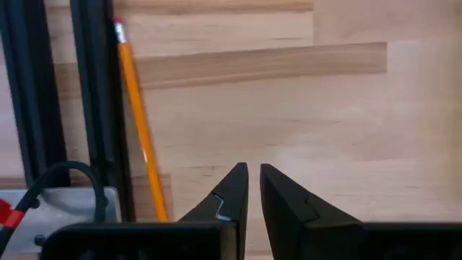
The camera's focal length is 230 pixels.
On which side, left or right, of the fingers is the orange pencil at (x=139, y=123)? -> For the orange pencil at (x=139, y=123), it's left.
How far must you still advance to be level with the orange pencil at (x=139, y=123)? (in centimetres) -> About 8.0 centimetres, forward only.
